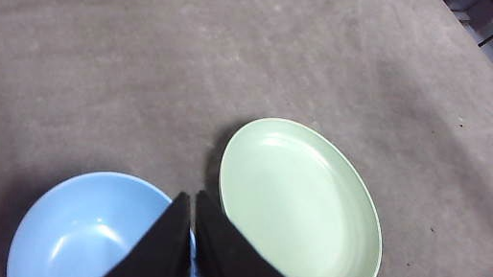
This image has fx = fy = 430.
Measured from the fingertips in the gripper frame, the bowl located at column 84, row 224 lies 8.9 centimeters left, 14.9 centimeters down and 19.2 centimeters forward.
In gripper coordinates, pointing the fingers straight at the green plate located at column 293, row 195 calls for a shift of 10.8 centimeters right and 19.0 centimeters down.
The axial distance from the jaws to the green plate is 30.1 centimeters.
